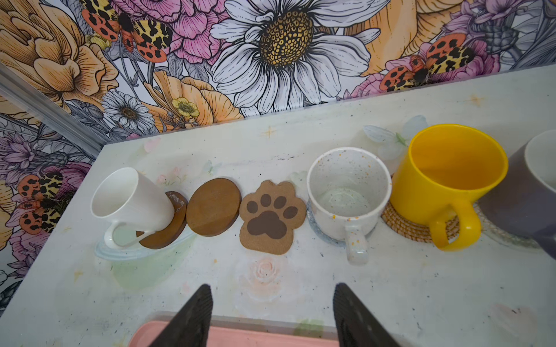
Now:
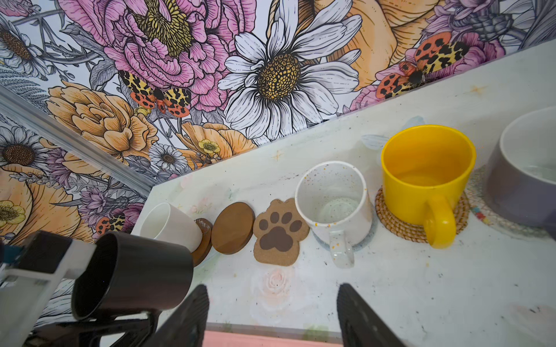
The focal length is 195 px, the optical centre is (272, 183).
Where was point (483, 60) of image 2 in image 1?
[480, 72]
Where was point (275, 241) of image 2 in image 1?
[266, 227]
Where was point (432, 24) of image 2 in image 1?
[454, 20]
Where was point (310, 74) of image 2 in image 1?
[322, 44]
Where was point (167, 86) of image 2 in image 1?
[140, 14]
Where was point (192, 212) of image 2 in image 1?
[160, 182]
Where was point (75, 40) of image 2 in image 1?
out of view
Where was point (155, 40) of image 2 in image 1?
out of view
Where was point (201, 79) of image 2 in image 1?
[189, 17]
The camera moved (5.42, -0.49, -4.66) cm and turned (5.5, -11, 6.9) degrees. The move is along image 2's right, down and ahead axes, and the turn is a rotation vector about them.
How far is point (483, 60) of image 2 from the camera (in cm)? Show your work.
Same point in image 1: (480, 72)
Lens distortion: small, but non-square pixels can throw off triangulation
Depth by eye ≈ 36.8 cm
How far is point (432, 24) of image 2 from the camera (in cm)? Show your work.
Same point in image 1: (454, 20)
Lens distortion: small, but non-square pixels can throw off triangulation
Depth by eye ≈ 32.9 cm
